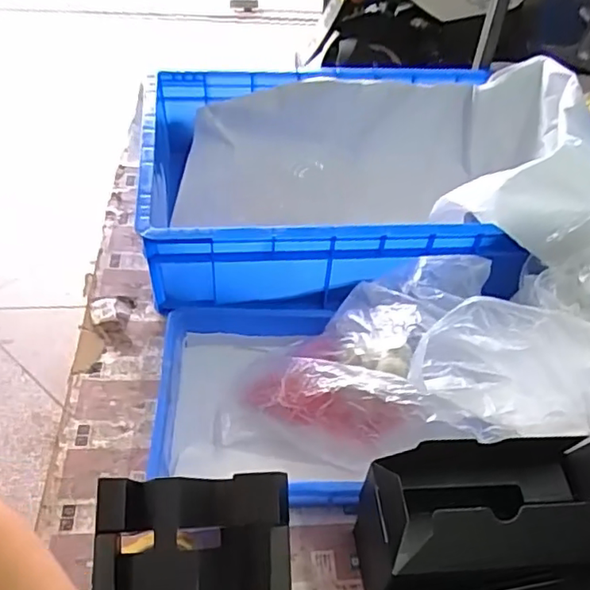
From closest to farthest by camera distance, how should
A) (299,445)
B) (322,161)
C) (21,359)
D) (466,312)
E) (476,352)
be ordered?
(466,312) < (476,352) < (299,445) < (322,161) < (21,359)

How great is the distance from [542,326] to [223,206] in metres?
0.685

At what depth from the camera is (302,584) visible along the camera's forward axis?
1.839 ft

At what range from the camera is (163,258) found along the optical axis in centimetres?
72.1

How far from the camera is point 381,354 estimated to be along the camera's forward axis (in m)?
0.612

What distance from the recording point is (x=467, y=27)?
2433mm

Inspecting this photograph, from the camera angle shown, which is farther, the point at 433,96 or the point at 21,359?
the point at 21,359

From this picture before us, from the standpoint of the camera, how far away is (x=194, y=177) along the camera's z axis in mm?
1039

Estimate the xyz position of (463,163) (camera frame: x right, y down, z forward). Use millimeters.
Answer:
(288, -223, 1027)

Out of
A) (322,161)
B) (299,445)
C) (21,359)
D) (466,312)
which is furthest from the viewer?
(21,359)

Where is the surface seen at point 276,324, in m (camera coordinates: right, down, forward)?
(-0.023, 0.039, 0.744)

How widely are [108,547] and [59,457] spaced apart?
17.7cm

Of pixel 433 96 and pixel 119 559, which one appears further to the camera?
pixel 433 96

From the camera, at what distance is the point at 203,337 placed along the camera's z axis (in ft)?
2.460

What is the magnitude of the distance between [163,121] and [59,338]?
111.0cm

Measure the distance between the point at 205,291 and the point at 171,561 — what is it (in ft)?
1.114

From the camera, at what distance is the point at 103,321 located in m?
0.779

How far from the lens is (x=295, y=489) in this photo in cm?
56.8

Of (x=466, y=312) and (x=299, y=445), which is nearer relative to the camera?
(x=466, y=312)

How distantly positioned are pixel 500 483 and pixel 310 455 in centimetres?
20.5

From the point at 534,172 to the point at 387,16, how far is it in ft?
7.121

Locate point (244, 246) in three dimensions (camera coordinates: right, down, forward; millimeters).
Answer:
(-60, -57, 719)

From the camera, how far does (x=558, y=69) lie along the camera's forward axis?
969mm
